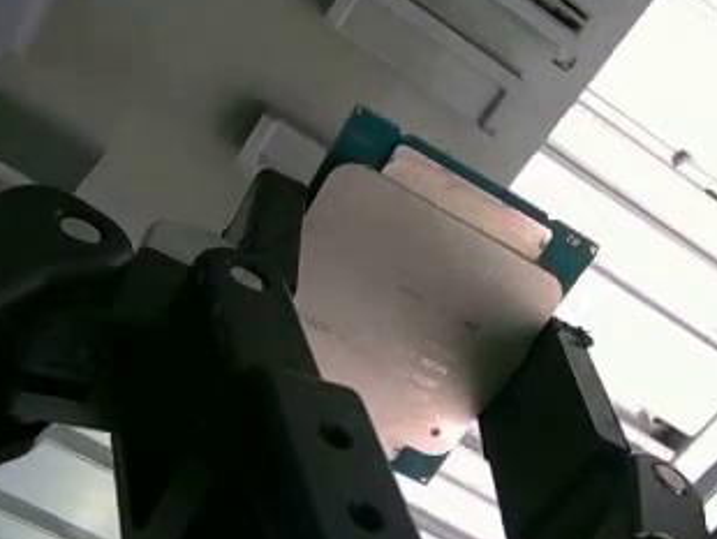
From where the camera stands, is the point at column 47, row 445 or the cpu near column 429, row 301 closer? the cpu near column 429, row 301
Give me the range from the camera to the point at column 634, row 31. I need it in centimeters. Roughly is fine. 27 centimeters
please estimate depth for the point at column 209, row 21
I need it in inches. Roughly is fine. 10 inches
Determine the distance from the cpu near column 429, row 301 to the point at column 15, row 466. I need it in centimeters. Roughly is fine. 24 centimeters
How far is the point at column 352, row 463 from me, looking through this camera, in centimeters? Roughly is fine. 8 centimeters
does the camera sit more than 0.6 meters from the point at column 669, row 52 no
